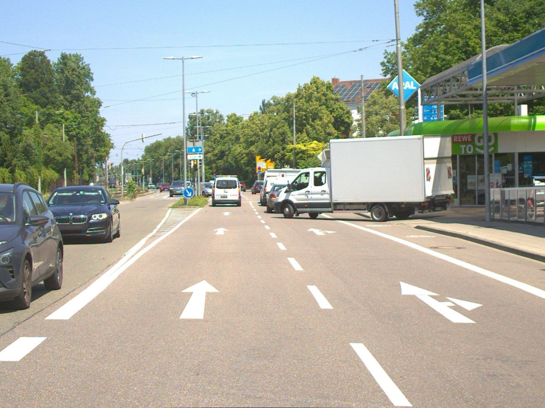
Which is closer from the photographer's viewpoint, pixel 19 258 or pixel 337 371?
pixel 337 371

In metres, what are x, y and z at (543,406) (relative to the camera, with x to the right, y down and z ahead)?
(1.88, 1.40, 8.15)

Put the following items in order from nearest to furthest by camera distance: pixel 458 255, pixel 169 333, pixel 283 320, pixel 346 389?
pixel 346 389, pixel 169 333, pixel 283 320, pixel 458 255

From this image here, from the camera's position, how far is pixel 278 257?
74.8ft

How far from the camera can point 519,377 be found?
30.2 feet

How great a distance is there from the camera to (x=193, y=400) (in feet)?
26.3

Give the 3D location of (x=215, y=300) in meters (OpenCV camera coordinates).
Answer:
(-0.71, 1.21, 14.67)

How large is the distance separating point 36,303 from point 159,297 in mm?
1948

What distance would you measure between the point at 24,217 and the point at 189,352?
5.35m

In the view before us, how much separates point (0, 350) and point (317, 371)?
2.84 m

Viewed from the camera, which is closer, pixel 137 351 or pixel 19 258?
pixel 137 351

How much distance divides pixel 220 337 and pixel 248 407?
3399 millimetres

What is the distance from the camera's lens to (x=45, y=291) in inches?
627

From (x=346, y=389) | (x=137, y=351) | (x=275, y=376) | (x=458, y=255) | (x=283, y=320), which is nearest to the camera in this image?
(x=346, y=389)

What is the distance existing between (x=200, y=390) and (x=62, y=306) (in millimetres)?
5728

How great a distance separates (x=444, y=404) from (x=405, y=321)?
4.80 metres

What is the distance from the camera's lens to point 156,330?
459 inches

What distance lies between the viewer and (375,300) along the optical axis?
14.9m

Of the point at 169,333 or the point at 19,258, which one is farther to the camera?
the point at 19,258

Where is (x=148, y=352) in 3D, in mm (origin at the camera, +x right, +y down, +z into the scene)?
(-1096, 1305, 10325)

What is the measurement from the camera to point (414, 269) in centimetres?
2007

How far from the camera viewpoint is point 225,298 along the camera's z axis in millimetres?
14901

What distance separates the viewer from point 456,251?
25122 mm
